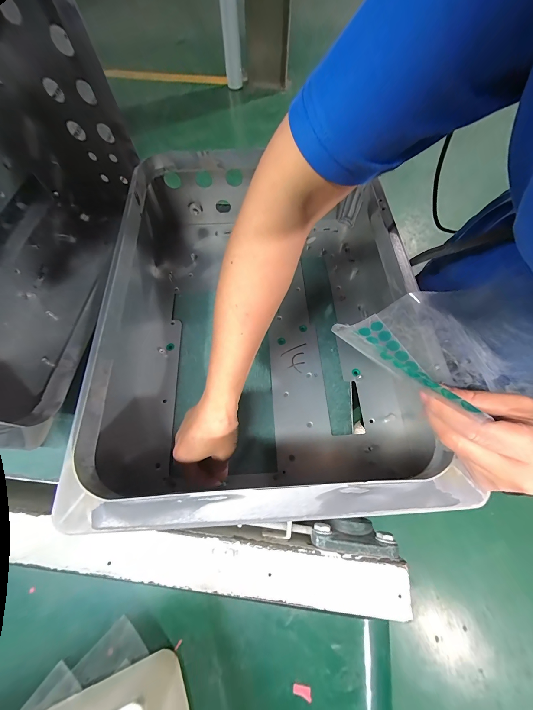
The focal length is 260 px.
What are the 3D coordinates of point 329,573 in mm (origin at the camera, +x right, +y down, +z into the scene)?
(64, 222, 267)

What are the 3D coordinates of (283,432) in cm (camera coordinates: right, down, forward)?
(2.2, 9.8, 33.6)

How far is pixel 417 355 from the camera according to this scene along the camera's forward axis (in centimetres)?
23.2

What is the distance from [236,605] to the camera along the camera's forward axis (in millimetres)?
262

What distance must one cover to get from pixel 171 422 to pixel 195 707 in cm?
26.0

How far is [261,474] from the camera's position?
12.38 inches

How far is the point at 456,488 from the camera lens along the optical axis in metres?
0.212

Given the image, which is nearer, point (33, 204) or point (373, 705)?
point (373, 705)

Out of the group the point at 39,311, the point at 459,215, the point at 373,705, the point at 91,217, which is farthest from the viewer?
the point at 459,215

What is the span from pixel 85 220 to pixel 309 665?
706 mm

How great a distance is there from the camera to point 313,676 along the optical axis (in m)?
0.243

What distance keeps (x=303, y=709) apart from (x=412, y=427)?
290 millimetres

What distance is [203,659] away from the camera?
0.250 m

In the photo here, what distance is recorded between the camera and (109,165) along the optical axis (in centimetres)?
45.7

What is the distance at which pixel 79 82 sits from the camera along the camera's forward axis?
0.350 metres

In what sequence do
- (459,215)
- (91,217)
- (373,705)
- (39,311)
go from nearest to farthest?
(373,705)
(39,311)
(91,217)
(459,215)

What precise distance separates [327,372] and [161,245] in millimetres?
351

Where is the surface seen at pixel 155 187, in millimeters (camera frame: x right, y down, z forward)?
(-174, -264, 415)

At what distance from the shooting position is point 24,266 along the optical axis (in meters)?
0.398

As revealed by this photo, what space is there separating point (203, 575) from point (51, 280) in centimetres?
47.2

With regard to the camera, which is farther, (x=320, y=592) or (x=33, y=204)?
(x=33, y=204)

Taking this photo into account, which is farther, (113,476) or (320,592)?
(113,476)

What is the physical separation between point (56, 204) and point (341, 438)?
572 mm
